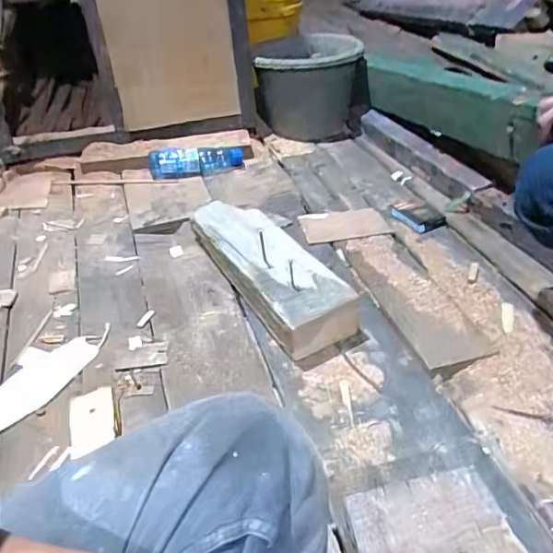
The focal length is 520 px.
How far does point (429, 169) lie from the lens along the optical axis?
1105mm

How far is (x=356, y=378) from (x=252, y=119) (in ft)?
2.970

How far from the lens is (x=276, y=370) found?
0.719 meters

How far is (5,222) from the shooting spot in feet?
3.857

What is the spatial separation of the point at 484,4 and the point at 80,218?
4.086 ft

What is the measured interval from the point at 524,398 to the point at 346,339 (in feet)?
0.781

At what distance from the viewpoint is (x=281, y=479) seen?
0.330 metres

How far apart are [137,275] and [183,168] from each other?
411 mm

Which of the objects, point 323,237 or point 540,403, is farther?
point 323,237

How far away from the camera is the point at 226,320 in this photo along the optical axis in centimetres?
82.3

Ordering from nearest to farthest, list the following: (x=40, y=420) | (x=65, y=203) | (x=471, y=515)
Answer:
(x=471, y=515)
(x=40, y=420)
(x=65, y=203)

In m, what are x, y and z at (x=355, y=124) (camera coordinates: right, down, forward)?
(0.218, -0.419, 1.439)

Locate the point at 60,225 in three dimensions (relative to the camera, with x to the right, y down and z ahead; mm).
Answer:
(-470, -111, 1133)

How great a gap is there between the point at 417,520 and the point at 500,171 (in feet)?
2.313

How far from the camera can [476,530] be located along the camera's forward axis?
43.1 cm

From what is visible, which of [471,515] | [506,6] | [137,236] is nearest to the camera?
[471,515]

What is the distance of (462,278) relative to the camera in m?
0.834

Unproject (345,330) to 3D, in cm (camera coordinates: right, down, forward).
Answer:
(9.8, 7.7, 74.2)

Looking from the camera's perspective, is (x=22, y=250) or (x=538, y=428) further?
(x=22, y=250)

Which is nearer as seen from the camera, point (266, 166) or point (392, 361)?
point (392, 361)

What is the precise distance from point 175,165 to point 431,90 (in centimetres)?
60.1

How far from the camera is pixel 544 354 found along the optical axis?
2.284 ft

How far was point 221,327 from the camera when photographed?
2.651ft
